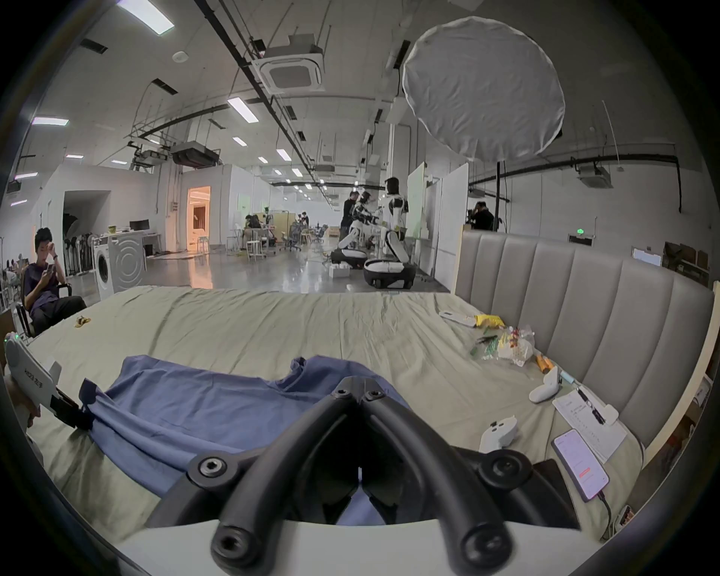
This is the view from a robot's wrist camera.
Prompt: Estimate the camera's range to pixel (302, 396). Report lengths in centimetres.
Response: Estimated at 34.1 cm.

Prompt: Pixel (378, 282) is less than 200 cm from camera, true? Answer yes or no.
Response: no

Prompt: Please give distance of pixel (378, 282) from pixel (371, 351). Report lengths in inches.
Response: Looks like 91.3 in.

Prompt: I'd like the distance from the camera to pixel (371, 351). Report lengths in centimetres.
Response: About 53.6 cm from the camera.

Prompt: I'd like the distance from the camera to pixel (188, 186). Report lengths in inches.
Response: 201.9 in or so.

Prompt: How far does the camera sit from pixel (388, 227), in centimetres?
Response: About 270.6 cm.

